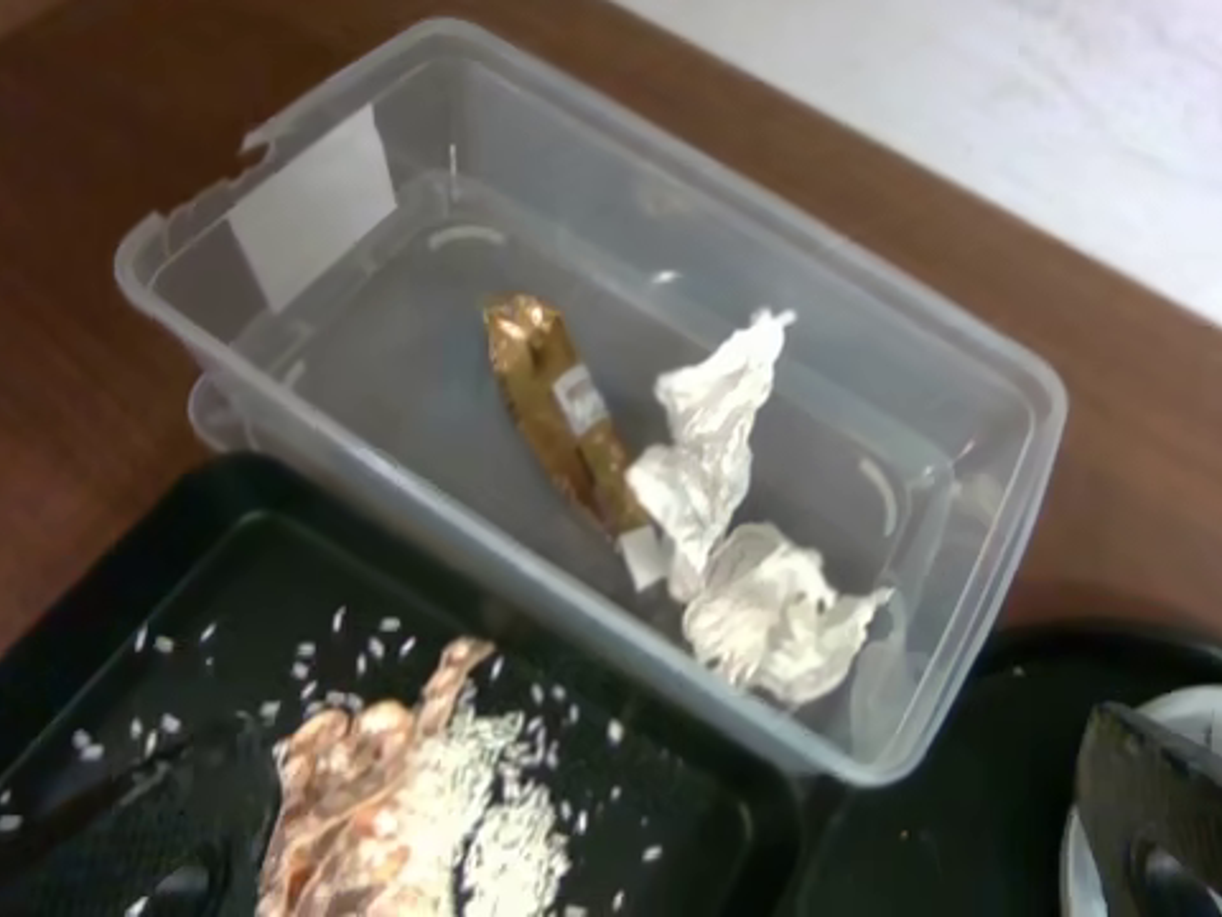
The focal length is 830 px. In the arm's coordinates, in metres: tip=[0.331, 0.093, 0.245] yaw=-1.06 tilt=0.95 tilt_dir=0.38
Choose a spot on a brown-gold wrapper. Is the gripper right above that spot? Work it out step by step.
Brown-gold wrapper: pixel (561, 421)
Spot straight below the gripper: (563, 849)
Offset right in the image ≈ -0.015 m
Offset up in the image ≈ 0.174 m
Image right, in the arm's axes = (cos(yaw), sin(yaw)) = (cos(-1.06), sin(-1.06)) = (0.489, -0.872)
Image up, in the arm's axes = (-sin(yaw), cos(yaw)) = (0.872, 0.489)
Move = offset right × image right + offset up × image up = -0.015 × (0.489, -0.872) + 0.174 × (0.872, 0.489) = (0.144, 0.098) m
Target = tip + move = (0.331, 0.093) + (0.144, 0.098) = (0.475, 0.191) m
Distance to move = √(0.144² + 0.098²) = 0.174 m
Lined up (within 0.02 m)? 0.174 ≥ 0.02, so no
